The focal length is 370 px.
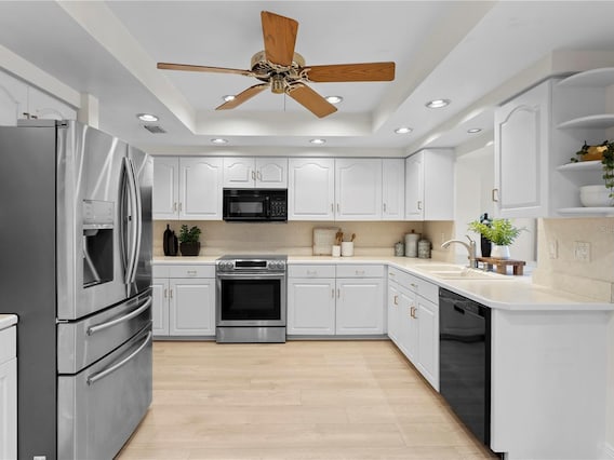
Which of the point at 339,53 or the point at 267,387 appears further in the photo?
the point at 267,387

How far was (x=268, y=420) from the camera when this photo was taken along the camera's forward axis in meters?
2.41

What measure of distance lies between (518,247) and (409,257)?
123cm

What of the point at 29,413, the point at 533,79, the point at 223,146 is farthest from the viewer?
the point at 223,146

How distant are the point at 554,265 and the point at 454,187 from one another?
1736 mm

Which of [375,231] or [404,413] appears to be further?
[375,231]

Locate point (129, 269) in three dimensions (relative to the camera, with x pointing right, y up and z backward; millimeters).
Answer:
(-983, -218, -1995)

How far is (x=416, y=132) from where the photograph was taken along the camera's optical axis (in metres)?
3.64

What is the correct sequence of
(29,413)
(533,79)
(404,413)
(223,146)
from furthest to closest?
(223,146)
(404,413)
(533,79)
(29,413)

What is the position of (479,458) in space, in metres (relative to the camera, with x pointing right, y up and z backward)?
(0.95, -1.27, -2.08)

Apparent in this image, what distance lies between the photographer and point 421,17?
6.69 feet

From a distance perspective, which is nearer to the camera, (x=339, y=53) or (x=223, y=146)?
(x=339, y=53)

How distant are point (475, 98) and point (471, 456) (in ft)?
7.55

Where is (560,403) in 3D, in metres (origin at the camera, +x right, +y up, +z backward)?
(1.34, -0.92, -2.00)

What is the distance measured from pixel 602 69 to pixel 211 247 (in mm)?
3983

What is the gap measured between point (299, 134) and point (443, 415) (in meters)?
2.75

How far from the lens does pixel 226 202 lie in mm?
4273

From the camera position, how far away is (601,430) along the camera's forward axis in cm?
200

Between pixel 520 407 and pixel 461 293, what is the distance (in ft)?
2.17

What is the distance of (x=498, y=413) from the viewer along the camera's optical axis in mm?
1985

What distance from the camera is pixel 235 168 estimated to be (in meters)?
4.27

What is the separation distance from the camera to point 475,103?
2750 mm

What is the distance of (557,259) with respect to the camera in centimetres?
239
